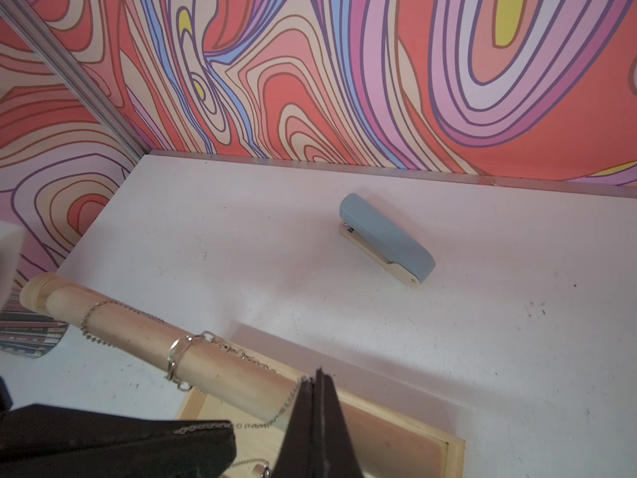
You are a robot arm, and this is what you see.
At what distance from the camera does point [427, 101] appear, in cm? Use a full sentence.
Point [427, 101] appears at a camera distance of 40 centimetres.
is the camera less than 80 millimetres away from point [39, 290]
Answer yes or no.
no
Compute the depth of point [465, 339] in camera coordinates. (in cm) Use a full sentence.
The z-distance from the camera to point [465, 339] is 33 centimetres.
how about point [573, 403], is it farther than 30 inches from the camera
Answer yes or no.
no
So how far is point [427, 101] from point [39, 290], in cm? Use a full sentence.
The straight-line distance between point [427, 101] and point [39, 290] is 47 centimetres.
